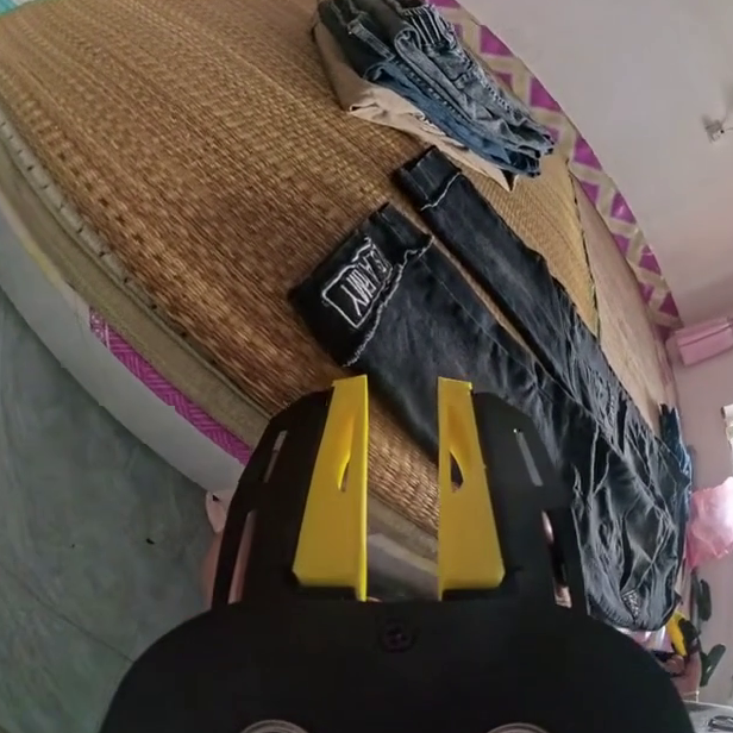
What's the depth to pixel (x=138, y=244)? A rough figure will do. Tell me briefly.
Around 22 cm.
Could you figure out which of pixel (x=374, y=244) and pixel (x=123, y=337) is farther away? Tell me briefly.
Farther: pixel (x=374, y=244)
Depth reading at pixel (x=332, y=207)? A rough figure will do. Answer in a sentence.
It's 36 cm away.
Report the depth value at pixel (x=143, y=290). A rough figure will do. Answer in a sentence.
It's about 22 cm away.
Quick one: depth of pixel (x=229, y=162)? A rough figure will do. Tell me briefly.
Approximately 30 cm.
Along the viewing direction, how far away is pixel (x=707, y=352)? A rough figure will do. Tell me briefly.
Estimated at 218 cm.
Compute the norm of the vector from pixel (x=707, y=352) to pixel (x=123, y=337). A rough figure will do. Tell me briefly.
398 cm or so.
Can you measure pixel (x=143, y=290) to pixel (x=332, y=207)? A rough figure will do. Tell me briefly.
Close to 22 cm.
